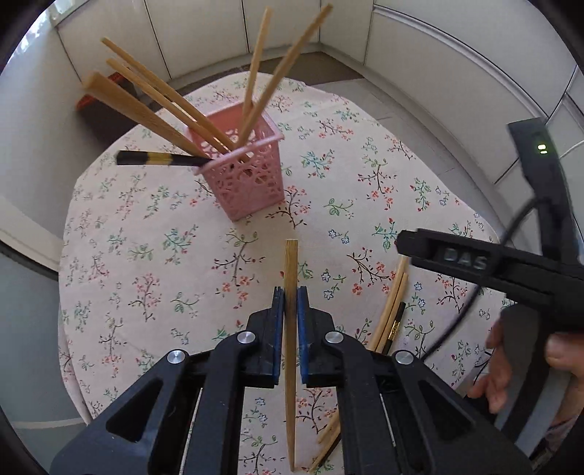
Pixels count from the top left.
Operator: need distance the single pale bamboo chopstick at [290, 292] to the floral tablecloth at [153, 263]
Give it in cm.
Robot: About 20.5 cm apart.
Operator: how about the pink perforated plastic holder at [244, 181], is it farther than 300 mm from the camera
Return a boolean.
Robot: false
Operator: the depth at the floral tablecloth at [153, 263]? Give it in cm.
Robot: It's roughly 23.4 cm from the lens.
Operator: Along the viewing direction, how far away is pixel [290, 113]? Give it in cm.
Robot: Pixel [290, 113] sits about 33.0 cm away.
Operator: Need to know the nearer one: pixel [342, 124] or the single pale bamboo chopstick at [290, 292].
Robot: The single pale bamboo chopstick at [290, 292] is nearer.
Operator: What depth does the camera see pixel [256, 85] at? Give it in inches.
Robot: About 14.2 in from the camera.
